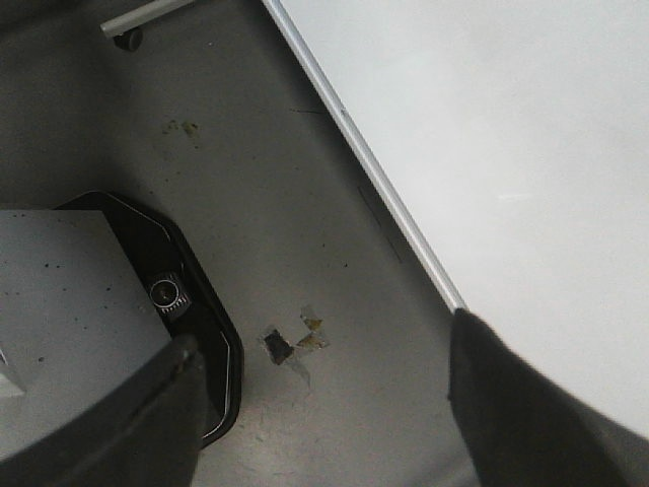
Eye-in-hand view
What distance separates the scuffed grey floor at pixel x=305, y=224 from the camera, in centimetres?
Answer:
About 109.1 centimetres.
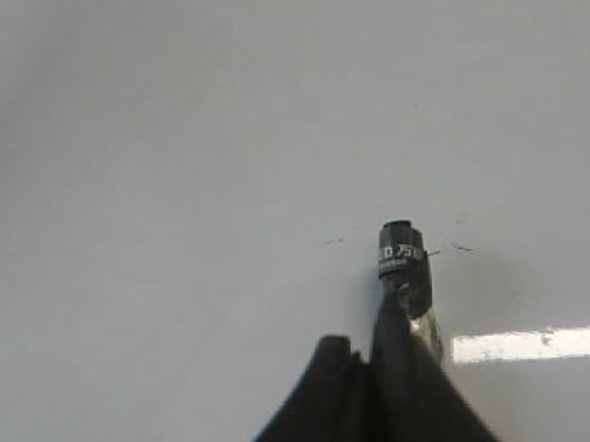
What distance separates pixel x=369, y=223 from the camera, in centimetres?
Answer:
About 37.7 centimetres.
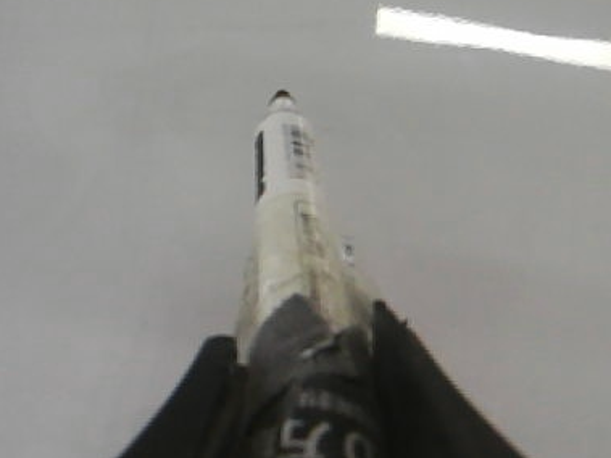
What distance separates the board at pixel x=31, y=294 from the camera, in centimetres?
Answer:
About 31.7 centimetres.
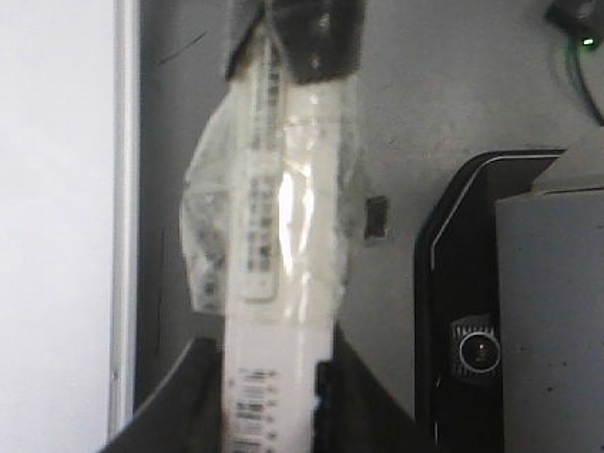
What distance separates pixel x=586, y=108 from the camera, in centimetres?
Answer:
About 106.1 centimetres.
